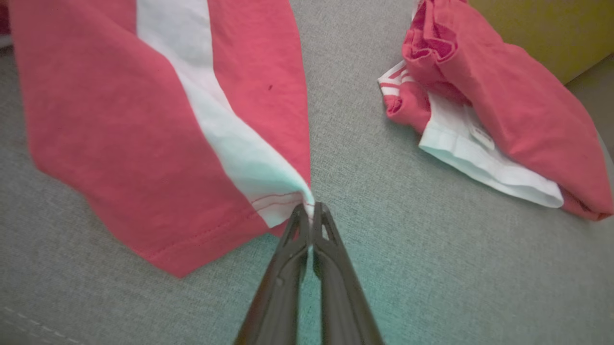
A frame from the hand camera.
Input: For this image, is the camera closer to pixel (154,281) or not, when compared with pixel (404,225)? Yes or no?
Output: yes
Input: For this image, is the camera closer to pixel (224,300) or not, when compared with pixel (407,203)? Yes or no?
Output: yes
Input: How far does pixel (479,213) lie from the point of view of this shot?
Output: 15.8 centimeters
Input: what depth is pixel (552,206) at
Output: 17.2 centimeters
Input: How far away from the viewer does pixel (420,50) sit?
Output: 15.1 centimeters
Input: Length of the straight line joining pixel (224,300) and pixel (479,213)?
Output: 16.6 centimeters
